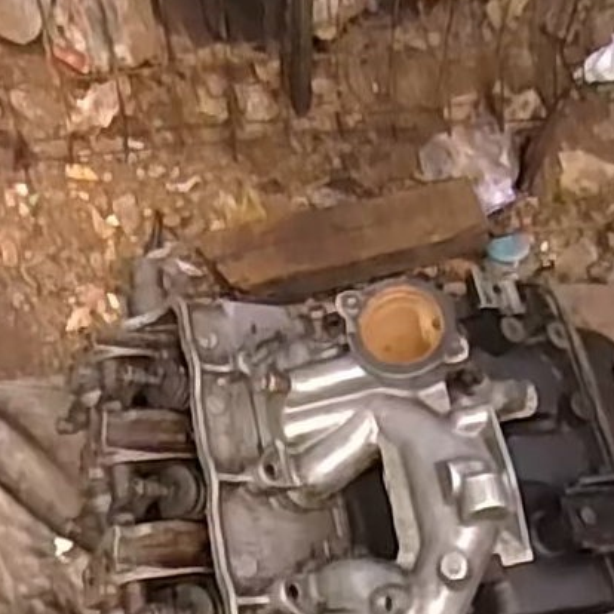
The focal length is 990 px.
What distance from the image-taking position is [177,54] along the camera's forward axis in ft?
5.033

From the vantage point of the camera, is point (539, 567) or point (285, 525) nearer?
point (285, 525)

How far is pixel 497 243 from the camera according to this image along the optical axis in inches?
63.15

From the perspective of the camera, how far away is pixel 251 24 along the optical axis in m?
1.473

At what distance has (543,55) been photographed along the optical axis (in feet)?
5.308

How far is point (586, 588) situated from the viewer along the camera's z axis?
26.05 inches

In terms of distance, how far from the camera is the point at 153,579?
577 mm

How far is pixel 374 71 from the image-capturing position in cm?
161.0

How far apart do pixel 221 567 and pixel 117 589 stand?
0.224 ft

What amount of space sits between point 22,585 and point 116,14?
0.942 metres

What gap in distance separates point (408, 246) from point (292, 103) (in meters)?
0.299

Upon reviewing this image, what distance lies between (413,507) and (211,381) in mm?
146

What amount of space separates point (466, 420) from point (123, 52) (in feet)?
3.680

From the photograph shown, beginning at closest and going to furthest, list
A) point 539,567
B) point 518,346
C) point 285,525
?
point 285,525 < point 539,567 < point 518,346

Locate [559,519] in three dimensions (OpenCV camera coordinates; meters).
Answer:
(0.171, 0.144, 0.664)

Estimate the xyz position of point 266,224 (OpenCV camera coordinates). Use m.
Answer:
(-0.064, -0.129, 1.556)

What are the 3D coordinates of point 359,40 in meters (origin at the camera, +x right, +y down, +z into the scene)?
(0.085, -0.430, 1.607)

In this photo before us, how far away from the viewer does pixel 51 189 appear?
1601 millimetres

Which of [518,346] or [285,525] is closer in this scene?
[285,525]

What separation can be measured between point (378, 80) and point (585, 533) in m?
1.102

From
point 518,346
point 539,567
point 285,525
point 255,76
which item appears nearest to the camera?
point 285,525

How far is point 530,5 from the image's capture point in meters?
1.580

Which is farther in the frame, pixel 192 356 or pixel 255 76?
pixel 255 76
